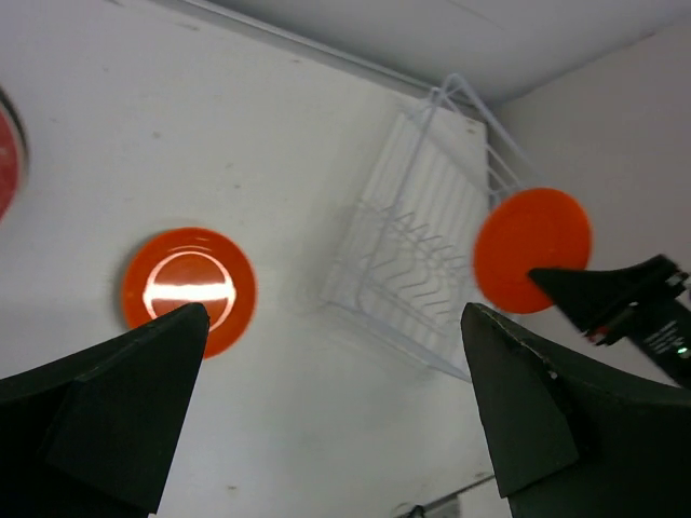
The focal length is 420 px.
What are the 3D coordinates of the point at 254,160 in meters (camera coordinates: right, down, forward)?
(-0.123, -0.136, 0.549)

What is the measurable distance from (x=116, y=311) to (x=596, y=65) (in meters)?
0.852

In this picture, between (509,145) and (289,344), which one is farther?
(509,145)

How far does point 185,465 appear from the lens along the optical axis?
473 millimetres

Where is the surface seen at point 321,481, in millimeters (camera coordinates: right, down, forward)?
(-38, 299, 578)

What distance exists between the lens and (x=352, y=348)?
62.4 centimetres

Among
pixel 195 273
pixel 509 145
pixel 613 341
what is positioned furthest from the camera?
pixel 509 145

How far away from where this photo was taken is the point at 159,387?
11.3 cm

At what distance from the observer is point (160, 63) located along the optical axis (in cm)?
48.4

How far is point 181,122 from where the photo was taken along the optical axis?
1.624 ft

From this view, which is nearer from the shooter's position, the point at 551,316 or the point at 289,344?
the point at 289,344

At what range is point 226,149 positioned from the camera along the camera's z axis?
52.6cm

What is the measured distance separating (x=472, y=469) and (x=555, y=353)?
2.566ft

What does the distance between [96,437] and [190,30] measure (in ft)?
1.798

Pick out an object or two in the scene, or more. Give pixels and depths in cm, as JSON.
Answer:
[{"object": "rack", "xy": [416, 270], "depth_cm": 71.2}, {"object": "flat orange plate", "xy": [189, 286], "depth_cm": 48.5}, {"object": "held plate", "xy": [532, 248], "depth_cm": 46.0}]

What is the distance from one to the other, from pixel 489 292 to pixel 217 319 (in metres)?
0.326

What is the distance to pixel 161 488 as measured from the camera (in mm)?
115

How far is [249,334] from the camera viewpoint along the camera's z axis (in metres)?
0.530
